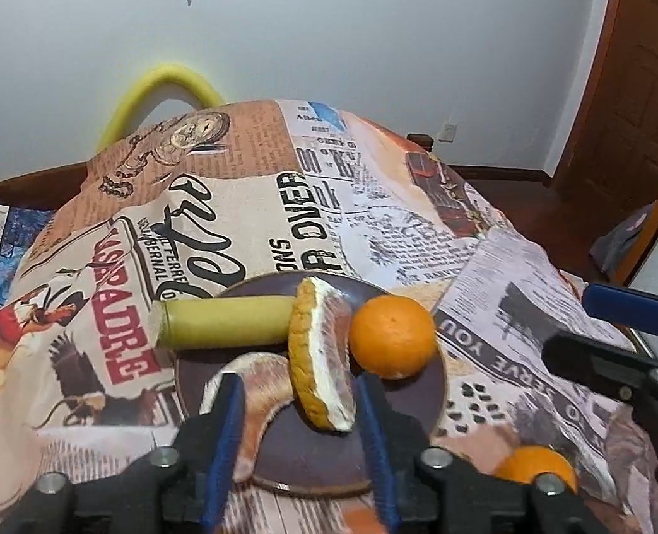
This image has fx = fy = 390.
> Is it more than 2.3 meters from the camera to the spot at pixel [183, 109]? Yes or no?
No
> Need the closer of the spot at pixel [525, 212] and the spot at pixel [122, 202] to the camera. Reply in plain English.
That's the spot at pixel [122, 202].
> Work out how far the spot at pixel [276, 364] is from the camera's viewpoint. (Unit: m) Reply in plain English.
Maybe 0.26 meters.
